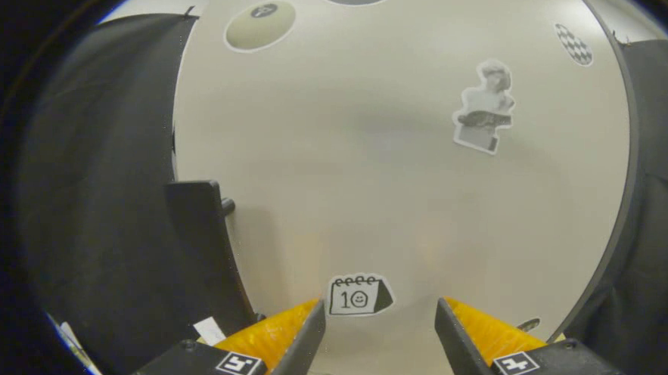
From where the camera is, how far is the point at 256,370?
0.196 feet

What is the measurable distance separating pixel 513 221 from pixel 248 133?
9.38 inches

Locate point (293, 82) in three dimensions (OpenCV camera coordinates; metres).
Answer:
(-0.034, -0.093, 0.171)

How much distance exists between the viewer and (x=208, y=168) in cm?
19.5

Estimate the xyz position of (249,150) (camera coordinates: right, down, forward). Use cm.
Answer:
(-6.9, -3.4, 18.6)

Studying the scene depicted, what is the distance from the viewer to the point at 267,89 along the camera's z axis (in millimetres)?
175

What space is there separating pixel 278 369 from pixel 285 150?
0.161 metres

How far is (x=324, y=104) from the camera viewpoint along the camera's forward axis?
171 millimetres

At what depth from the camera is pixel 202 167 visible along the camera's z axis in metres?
0.195

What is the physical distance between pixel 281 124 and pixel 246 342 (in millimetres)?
164

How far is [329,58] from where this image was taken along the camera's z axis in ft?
0.536

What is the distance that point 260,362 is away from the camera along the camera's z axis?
6.6cm

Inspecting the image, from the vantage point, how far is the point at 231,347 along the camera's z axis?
0.079 meters

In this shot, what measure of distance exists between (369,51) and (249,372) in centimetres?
22.5

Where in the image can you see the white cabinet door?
(398, 183)
